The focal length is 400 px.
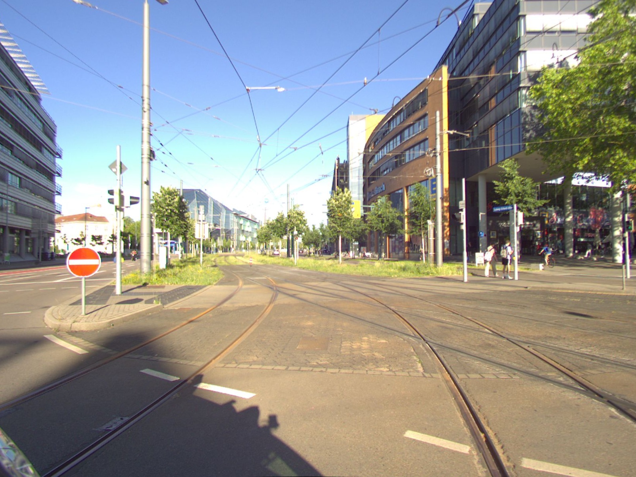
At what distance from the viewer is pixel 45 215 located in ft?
201

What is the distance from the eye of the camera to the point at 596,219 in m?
58.9

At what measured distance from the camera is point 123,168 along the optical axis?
12446 millimetres

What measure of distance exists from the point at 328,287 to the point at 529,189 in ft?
70.0

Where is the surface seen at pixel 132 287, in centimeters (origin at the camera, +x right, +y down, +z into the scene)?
(-676, 175, 1426)

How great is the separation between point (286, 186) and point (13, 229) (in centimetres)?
3328

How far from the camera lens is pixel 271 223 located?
178ft

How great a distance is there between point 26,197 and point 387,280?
2174 inches

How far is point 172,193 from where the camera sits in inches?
1128

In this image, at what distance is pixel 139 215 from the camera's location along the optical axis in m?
18.9

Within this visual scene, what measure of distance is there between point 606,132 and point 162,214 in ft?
102

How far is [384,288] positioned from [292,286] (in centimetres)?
349

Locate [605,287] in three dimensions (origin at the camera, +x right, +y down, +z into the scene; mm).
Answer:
(8775, 1456, 12430)

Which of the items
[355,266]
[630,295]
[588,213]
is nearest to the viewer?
[630,295]

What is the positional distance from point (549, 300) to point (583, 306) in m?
1.06

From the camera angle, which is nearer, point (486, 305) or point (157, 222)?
point (486, 305)

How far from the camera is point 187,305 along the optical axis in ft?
33.8

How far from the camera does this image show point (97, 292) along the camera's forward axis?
41.1ft

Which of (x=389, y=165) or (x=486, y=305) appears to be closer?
(x=486, y=305)

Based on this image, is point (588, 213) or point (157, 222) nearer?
point (157, 222)

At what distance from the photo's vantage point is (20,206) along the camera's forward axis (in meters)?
49.6

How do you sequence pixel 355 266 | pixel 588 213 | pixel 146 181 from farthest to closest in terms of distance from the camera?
pixel 588 213
pixel 355 266
pixel 146 181

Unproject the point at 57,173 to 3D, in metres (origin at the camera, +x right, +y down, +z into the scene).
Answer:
(-46.50, -11.20, 69.29)
